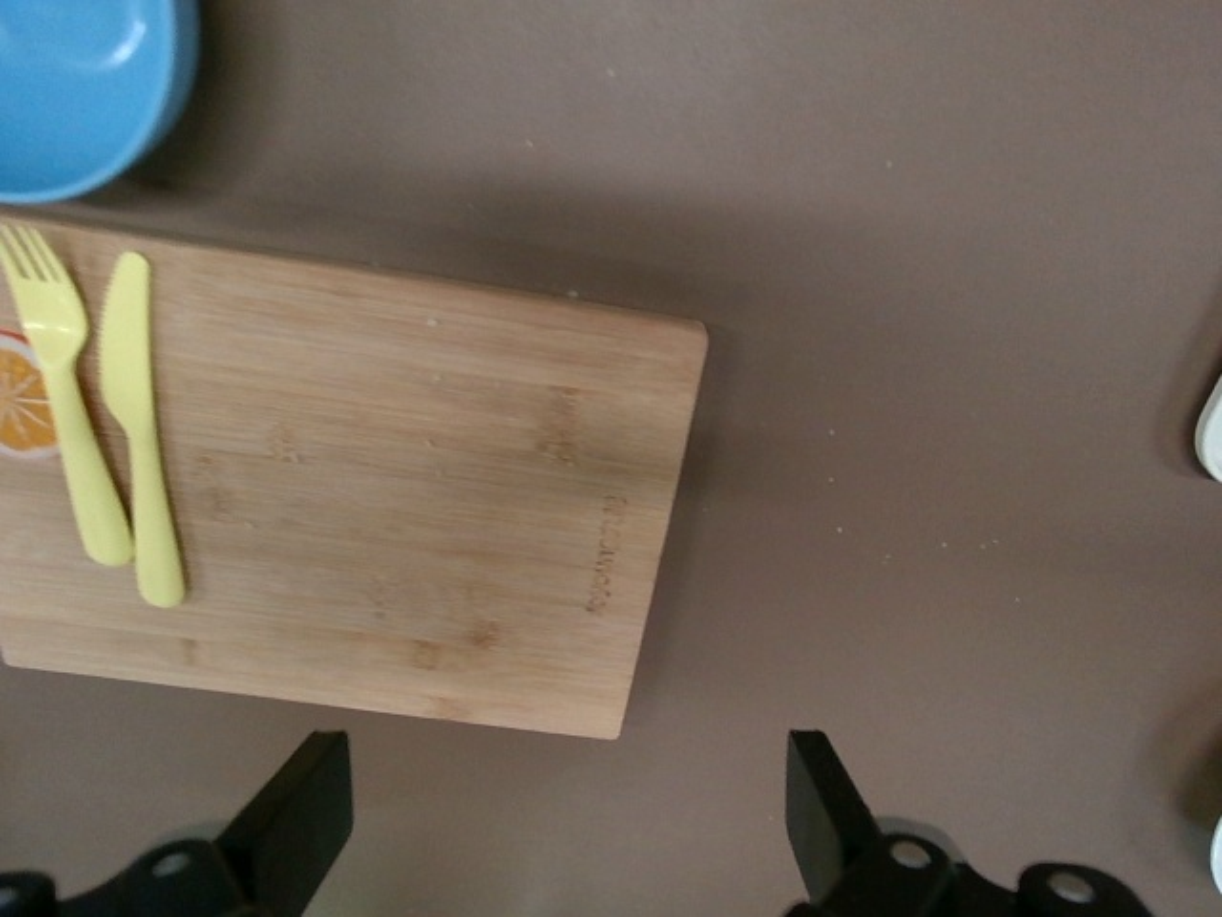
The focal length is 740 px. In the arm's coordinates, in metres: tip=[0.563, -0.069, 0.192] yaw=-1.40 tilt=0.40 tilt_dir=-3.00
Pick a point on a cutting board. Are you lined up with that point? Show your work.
Cutting board: pixel (422, 472)
Going straight down, the gripper lands at: (596, 414)
Error right in the picture ≈ -0.080 m
Error up in the picture ≈ -0.028 m
Picture right, in the arm's axes = (cos(yaw), sin(yaw)) = (cos(-1.40), sin(-1.40)) = (0.170, -0.985)
Picture up, in the arm's axes = (-sin(yaw), cos(yaw)) = (0.985, 0.170)
Move = error right · picture right + error up · picture up = -0.080 · (0.170, -0.985) + (-0.028) · (0.985, 0.170) = (-0.041, 0.074) m
New position = tip + move = (0.563, -0.069) + (-0.041, 0.074) = (0.522, 0.005) m
Distance to move = √((-0.041)² + 0.074²) = 0.085 m
Lined up (within 0.02 m)? 0.085 ≥ 0.02, so no
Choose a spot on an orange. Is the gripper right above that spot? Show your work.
Orange: pixel (27, 428)
Going straight down, the gripper lands at: (596, 414)
Error right in the picture ≈ -0.250 m
Error up in the picture ≈ -0.001 m
Picture right, in the arm's axes = (cos(yaw), sin(yaw)) = (cos(-1.40), sin(-1.40)) = (0.170, -0.985)
Picture up, in the arm's axes = (-sin(yaw), cos(yaw)) = (0.985, 0.170)
Move = error right · picture right + error up · picture up = -0.250 · (0.170, -0.985) + (-0.001) · (0.985, 0.170) = (-0.043, 0.246) m
New position = tip + move = (0.563, -0.069) + (-0.043, 0.246) = (0.520, 0.177) m
Distance to move = √((-0.043)² + 0.246²) = 0.250 m
Lined up (within 0.02 m)? 0.250 ≥ 0.02, so no
